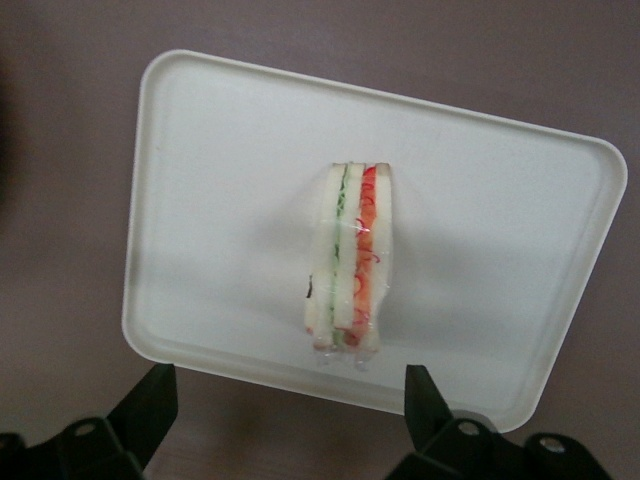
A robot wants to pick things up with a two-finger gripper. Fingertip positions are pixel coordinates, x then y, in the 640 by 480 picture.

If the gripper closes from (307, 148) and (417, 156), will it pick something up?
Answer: No

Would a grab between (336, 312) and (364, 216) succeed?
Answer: No

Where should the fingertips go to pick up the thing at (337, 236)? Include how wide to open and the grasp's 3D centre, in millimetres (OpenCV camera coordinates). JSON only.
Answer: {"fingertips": [[298, 259], [402, 272]], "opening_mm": 76, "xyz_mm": [20, 15, 283]}

